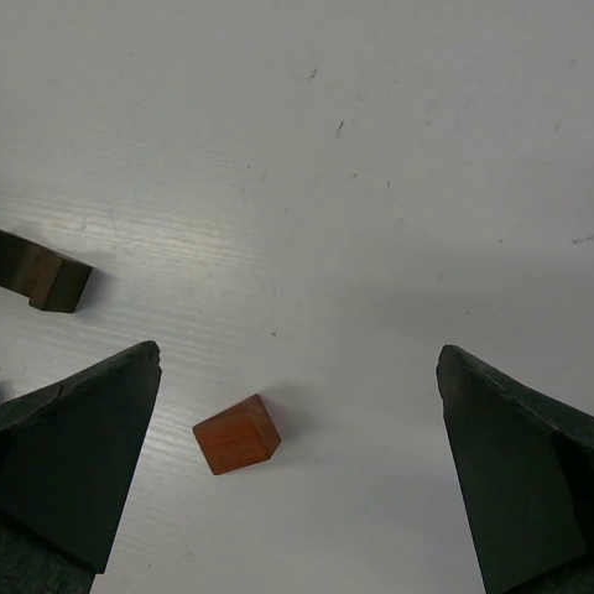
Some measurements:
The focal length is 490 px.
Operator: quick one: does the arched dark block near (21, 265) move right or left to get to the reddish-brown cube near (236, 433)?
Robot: Right
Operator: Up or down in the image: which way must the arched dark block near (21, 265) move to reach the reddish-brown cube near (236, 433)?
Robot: Down
